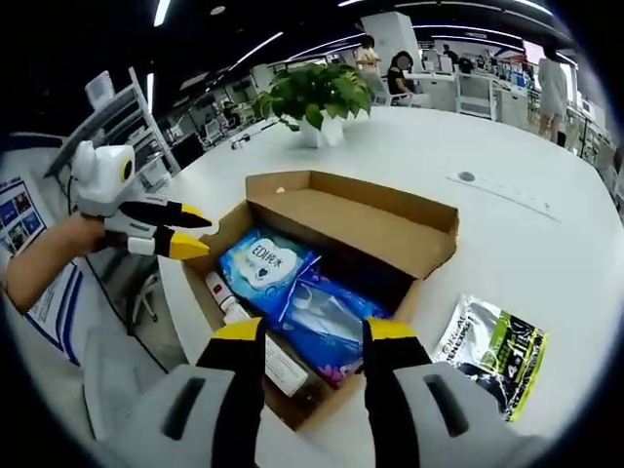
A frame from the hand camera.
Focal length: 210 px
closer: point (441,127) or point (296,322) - Point (296,322).
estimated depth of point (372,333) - 8 centimeters.
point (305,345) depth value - 18 centimeters.
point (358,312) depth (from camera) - 19 centimeters.
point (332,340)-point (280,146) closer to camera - Point (332,340).
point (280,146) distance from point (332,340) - 78 centimeters.
